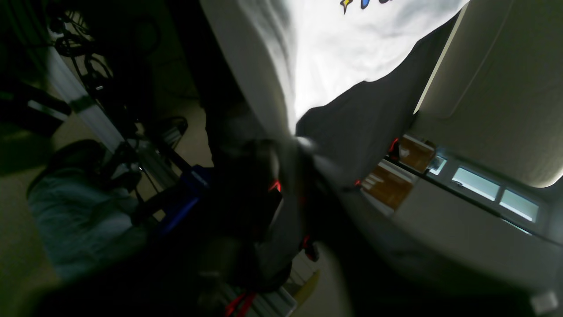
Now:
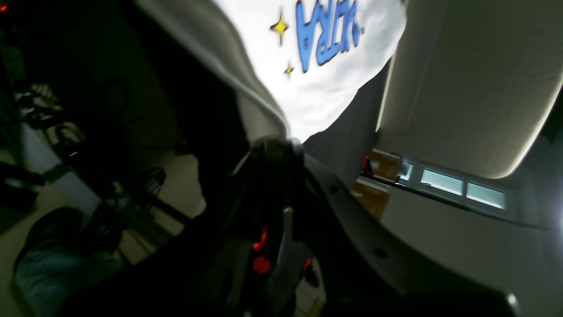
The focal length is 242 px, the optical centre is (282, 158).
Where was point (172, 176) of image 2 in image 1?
[193, 128]
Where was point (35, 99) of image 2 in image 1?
[66, 25]
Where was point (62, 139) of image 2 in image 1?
[90, 71]
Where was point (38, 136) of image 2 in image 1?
[65, 63]
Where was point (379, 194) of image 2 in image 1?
[402, 183]
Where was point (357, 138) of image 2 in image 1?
[390, 115]
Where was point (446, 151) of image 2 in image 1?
[491, 148]
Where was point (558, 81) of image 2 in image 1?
out of view
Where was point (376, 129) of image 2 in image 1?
[414, 111]
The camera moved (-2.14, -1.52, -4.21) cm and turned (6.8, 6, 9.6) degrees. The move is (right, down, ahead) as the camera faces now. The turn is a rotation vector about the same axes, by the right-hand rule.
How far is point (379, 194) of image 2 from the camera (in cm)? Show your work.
Match in image 1: (402, 183)
Lens distortion: small
Without the rotation = (402, 183) rotated by (-6.8, -6, -9.6) degrees = (378, 193)
Shift in x = 378 - 379 = -1 px, too small to triangulate
Depth ≈ 207.3 cm
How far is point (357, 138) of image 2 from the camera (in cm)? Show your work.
Match in image 1: (390, 115)
Lens distortion: small
Without the rotation = (390, 115) rotated by (-6.8, -6, -9.6) degrees = (354, 131)
Shift in y = 131 - 138 = -7 px, too small to triangulate
Depth ≈ 70.3 cm
